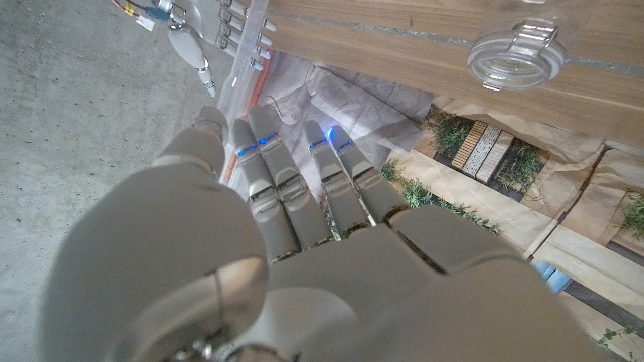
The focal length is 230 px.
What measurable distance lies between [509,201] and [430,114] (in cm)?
27.2

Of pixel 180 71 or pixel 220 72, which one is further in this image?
pixel 220 72

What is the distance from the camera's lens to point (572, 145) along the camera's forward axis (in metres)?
0.492

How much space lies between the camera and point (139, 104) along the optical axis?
2.473 feet

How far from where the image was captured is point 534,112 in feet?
1.569

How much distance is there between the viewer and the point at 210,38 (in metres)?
0.393

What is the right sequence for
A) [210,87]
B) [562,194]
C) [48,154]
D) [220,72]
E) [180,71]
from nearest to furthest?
[210,87] < [562,194] < [48,154] < [180,71] < [220,72]

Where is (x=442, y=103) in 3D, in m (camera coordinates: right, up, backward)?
(0.336, 0.205, -0.604)

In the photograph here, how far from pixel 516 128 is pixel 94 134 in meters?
1.168

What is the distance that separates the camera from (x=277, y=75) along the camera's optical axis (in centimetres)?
87.3

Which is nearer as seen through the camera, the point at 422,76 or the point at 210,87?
the point at 210,87

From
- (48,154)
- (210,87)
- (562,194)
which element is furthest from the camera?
(48,154)

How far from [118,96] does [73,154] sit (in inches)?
7.98

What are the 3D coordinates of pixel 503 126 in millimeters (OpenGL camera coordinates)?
(451, 133, -544)

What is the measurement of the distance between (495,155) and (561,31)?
0.425m

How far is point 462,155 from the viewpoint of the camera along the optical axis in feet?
1.873

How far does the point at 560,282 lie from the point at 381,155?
1.530ft

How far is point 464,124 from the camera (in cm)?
57.5

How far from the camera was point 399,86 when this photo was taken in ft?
2.175

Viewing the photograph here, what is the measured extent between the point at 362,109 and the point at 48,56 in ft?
2.724

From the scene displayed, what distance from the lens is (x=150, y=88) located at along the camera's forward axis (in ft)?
2.503

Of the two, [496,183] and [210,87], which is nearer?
[210,87]

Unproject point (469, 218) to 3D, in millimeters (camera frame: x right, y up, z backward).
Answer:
(384, -75, -568)
